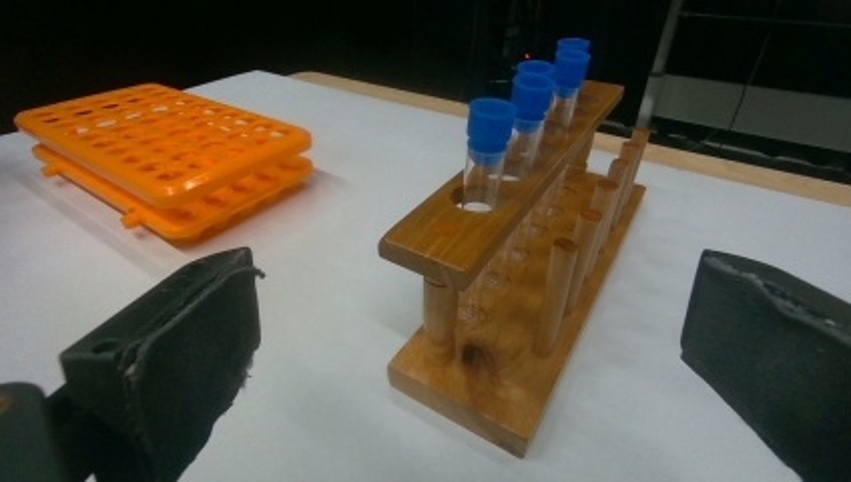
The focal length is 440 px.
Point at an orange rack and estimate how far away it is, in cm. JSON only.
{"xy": [185, 159], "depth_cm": 30.2}
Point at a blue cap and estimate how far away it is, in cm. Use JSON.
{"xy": [488, 121], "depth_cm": 14.2}
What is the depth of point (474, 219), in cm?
16.4
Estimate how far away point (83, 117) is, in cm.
36.6
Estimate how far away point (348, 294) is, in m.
0.26
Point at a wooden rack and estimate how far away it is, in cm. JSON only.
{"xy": [476, 368], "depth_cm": 19.4}
